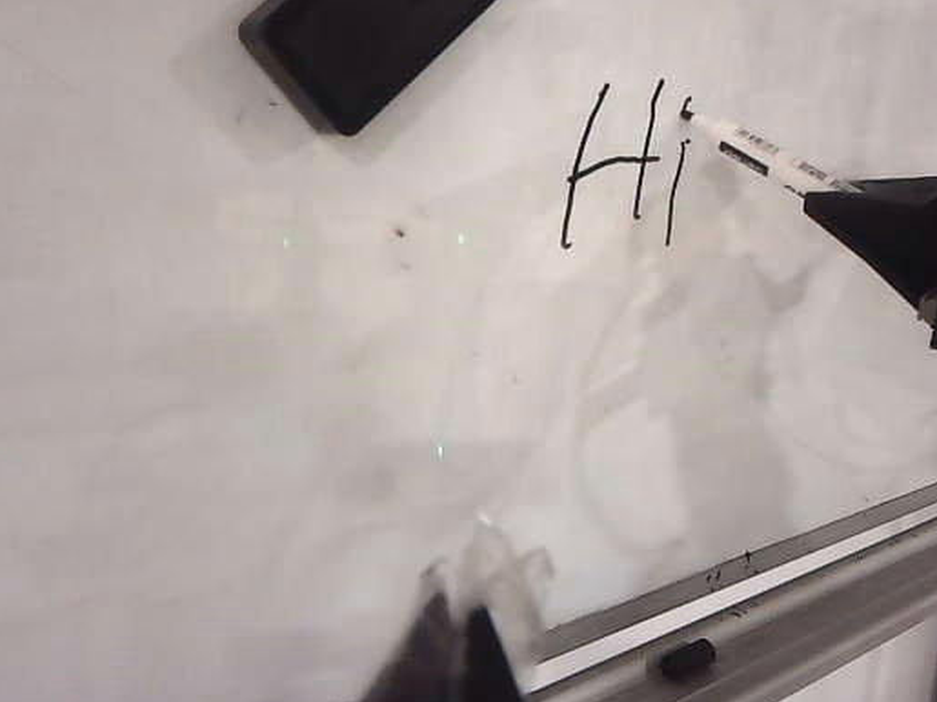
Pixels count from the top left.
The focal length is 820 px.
The gap from the gripper tips to the whiteboard located at (x=255, y=351) is around 24.9 centimeters.
Lining my fingers up with the marker located at (x=732, y=140) takes a sideways move of 10.7 centimeters to the right.
Moving straight along its axis, the tool tip reaches the level of the marker located at (x=732, y=140) after 33.7 centimeters.
